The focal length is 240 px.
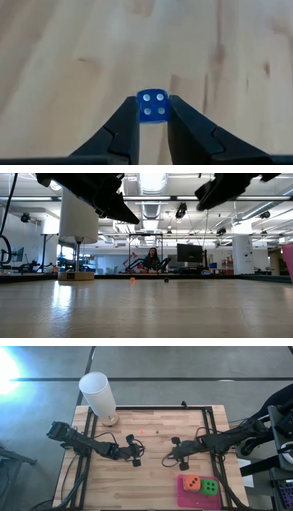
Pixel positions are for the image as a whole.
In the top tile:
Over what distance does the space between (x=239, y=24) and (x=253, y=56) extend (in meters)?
0.055

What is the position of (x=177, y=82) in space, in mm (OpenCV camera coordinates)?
(38, 0, 304)

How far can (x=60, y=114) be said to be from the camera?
266 millimetres

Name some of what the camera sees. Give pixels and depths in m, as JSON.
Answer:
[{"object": "small blue die", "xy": [152, 106], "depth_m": 0.105}]

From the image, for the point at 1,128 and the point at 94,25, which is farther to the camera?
the point at 94,25

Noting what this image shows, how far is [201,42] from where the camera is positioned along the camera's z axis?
0.336 m

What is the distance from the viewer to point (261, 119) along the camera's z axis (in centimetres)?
29.9

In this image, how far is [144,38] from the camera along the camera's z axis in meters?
0.325

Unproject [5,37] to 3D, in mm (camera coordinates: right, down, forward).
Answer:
(-183, -58, 295)

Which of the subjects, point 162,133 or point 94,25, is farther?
point 94,25

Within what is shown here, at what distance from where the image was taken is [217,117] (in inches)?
11.50

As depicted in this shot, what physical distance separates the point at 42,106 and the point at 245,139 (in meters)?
0.238

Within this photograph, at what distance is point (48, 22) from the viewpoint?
314 mm

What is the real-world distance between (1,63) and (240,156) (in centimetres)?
30.0

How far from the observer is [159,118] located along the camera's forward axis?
0.105m

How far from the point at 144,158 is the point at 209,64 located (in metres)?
0.149

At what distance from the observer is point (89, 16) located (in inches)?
12.89

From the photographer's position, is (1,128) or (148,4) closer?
(1,128)
